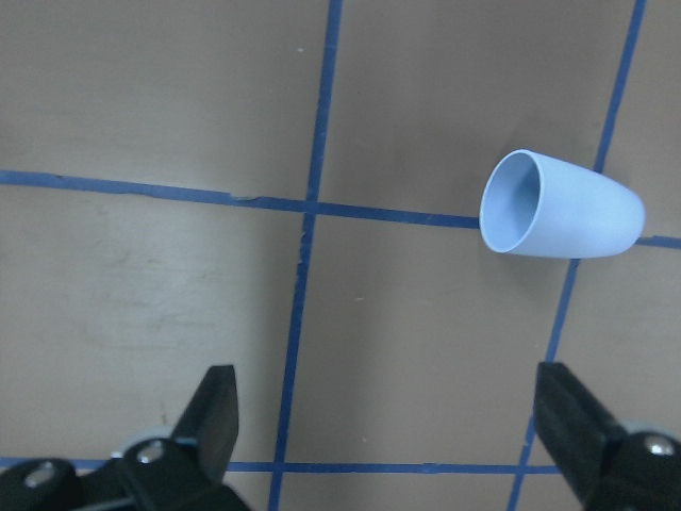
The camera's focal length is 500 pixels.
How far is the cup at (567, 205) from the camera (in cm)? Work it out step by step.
Real size ≈ 12.1 cm
Edges: (482, 198), (644, 213)
Size in pixels = sqrt((644 - 482)^2 + (213 - 198)^2) = 163 px
Depth = focal length * real size / size in pixels = 500 * 12.1 / 163 = 37.1 cm
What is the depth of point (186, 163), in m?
0.38
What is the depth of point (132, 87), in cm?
35.7
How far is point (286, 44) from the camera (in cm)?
36.4
